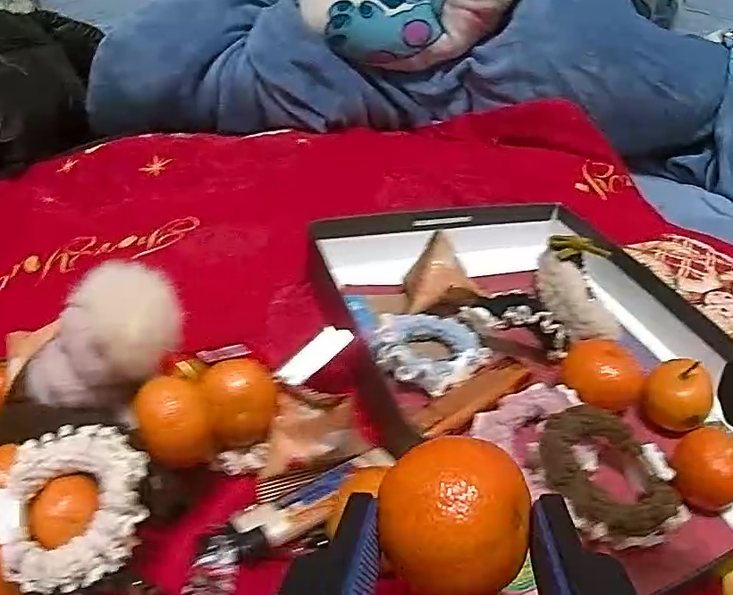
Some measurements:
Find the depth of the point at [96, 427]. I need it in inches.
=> About 8.0in.
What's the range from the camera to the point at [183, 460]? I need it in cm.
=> About 20.6cm.
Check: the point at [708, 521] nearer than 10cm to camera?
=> No.
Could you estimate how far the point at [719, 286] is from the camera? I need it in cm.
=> About 38.9cm.
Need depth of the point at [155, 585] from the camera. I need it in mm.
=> About 179mm.
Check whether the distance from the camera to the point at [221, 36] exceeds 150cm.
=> No.
